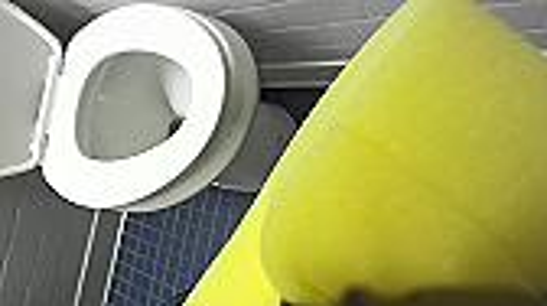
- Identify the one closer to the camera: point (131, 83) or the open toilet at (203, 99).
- Measured from the camera, the closer of point (131, 83) and the open toilet at (203, 99) is the open toilet at (203, 99).
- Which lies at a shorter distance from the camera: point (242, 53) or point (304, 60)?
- Weighing point (242, 53) against point (304, 60) for camera distance, the nearer is point (242, 53).
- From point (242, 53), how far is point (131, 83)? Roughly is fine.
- In the real scene, point (242, 53) and point (131, 83) are separated by 0.42 m, point to point.
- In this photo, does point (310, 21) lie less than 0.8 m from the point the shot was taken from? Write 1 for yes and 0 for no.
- 1
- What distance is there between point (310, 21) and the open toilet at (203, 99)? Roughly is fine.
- Taking depth into account, point (310, 21) and the open toilet at (203, 99) are 0.28 m apart.
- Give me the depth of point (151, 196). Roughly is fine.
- In this image, the depth of point (151, 196) is roughly 0.40 m.
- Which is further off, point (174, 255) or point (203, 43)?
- When point (174, 255) and point (203, 43) are compared by camera distance, the farther is point (174, 255).
